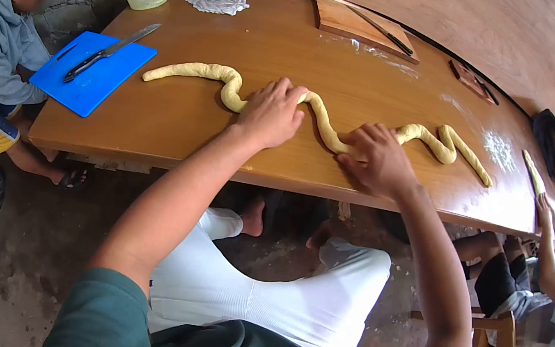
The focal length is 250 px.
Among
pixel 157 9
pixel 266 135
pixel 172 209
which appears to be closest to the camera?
pixel 172 209

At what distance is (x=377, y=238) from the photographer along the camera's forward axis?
1275mm

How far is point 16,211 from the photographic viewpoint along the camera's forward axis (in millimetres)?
888

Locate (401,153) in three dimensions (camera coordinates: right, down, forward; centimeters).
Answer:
(21.4, -3.6, 39.6)

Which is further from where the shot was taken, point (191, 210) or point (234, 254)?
point (234, 254)

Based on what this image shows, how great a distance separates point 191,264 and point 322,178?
1.144 ft

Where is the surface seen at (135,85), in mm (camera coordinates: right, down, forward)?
(-290, -193, 449)

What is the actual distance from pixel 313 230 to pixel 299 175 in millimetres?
753

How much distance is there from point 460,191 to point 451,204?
0.216 ft

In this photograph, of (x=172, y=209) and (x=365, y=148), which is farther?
(x=365, y=148)

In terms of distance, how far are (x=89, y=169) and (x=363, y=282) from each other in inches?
55.84

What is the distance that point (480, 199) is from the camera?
1.673ft

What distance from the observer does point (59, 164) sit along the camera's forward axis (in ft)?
3.524

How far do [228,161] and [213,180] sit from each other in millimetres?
36

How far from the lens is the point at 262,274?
1101mm

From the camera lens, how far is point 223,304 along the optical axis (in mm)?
479

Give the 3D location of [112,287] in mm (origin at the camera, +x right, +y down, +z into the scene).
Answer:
(-160, 112, 191)

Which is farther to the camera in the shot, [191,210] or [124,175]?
[124,175]

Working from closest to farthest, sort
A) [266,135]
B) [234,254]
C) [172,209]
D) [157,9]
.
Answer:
[172,209], [266,135], [157,9], [234,254]

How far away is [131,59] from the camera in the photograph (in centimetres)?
47.4

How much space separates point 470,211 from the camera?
1.583 feet

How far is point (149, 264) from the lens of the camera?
26.1cm

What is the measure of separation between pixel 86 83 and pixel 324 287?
2.406 feet
